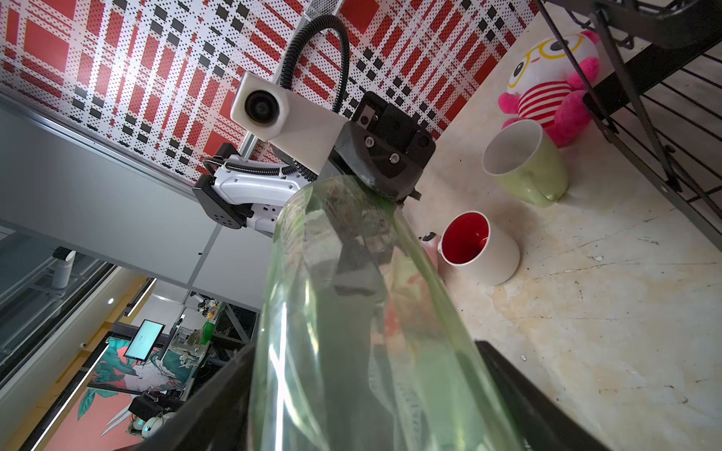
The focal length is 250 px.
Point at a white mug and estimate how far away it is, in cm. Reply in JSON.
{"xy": [464, 235], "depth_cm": 40.9}
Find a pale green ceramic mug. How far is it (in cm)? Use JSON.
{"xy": [535, 152], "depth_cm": 31.0}
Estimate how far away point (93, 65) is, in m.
0.59
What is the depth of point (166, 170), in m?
0.73
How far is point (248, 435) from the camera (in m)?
0.07
